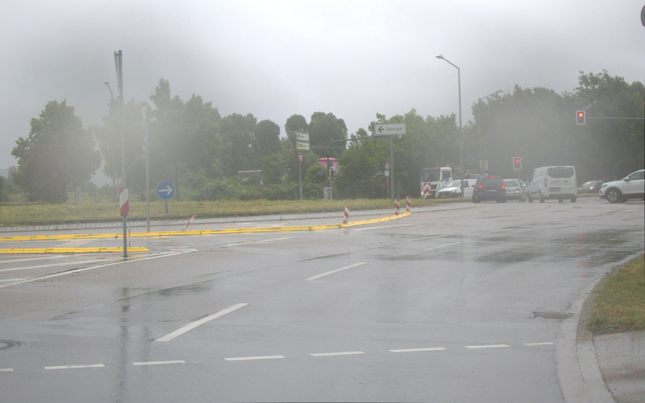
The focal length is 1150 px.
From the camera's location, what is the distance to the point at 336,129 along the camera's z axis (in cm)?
4580

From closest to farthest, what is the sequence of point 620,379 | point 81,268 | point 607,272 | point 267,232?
point 620,379 → point 607,272 → point 81,268 → point 267,232

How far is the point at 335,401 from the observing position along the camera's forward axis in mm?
7813

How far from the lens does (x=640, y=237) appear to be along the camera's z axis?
846 centimetres

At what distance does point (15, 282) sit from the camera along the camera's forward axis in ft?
52.8

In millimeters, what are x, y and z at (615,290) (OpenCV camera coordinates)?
(3481, 1089, 13589)

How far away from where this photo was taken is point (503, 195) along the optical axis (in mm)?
69086

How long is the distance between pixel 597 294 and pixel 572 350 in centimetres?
432

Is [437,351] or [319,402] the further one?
[437,351]

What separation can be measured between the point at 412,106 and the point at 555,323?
3379 cm

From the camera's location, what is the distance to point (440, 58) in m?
44.8

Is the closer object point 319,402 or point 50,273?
point 319,402

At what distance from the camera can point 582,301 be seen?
1394 centimetres

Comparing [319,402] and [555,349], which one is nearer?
[319,402]

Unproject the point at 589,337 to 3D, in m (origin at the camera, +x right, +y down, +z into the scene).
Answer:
(2.53, 1.31, 10.83)

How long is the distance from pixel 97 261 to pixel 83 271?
78.8 inches

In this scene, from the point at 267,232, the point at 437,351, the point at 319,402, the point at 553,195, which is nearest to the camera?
the point at 319,402

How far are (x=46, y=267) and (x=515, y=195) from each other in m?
53.1

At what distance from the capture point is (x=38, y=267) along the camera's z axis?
1856cm

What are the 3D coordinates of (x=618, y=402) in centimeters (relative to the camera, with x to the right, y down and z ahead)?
(203, 138, 781)

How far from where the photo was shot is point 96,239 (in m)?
25.7

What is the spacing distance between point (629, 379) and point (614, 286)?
208 inches

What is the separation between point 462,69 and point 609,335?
3518cm
